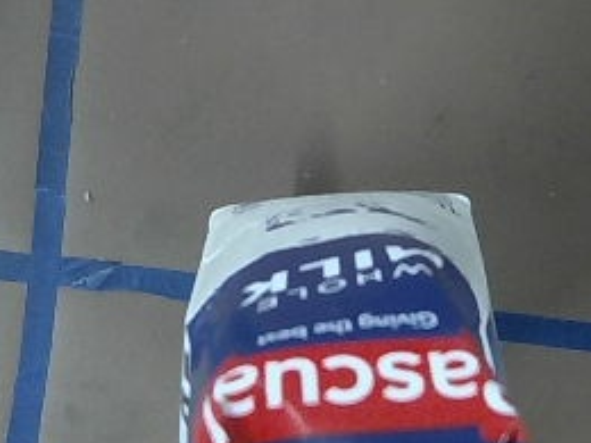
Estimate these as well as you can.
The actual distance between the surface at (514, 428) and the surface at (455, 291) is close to 35 millimetres.
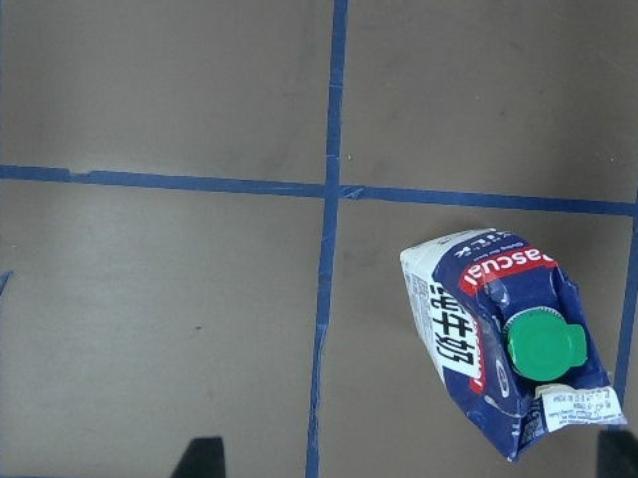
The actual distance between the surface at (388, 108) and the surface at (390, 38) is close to 49 millimetres.
